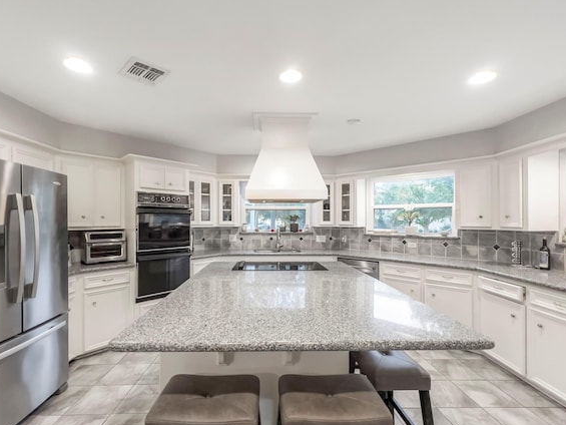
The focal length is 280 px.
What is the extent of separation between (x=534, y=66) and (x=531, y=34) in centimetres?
49

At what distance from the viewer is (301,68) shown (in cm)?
204

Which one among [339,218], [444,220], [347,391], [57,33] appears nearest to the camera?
[347,391]

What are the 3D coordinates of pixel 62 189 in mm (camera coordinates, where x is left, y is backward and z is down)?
(1890, -2324, -192)

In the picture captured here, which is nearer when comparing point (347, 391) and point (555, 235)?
point (347, 391)

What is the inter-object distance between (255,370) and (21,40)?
2.46 m

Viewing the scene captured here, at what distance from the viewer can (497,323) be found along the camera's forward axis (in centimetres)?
280

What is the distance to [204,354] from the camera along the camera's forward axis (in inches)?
62.9

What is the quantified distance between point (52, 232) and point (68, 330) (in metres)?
1.03

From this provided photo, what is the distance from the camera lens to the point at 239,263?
2984 mm

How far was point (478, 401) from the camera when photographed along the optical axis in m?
2.29

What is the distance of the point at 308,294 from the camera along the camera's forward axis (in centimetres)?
186

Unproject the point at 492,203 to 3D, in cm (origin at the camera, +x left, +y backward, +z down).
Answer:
(-247, -336, -10)

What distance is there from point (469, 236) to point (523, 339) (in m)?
1.48

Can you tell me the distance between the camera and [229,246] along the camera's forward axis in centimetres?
491

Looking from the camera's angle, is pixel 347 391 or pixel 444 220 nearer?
pixel 347 391

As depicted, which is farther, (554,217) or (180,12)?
(554,217)

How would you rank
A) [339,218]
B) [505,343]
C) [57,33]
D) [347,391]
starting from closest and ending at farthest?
[347,391] → [57,33] → [505,343] → [339,218]

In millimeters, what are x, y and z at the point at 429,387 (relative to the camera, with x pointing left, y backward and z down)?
(-792, -1529, 951)

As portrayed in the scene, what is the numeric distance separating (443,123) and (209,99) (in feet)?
8.71

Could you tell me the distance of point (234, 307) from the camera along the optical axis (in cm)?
156

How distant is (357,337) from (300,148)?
204 cm

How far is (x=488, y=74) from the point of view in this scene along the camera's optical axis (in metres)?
2.17
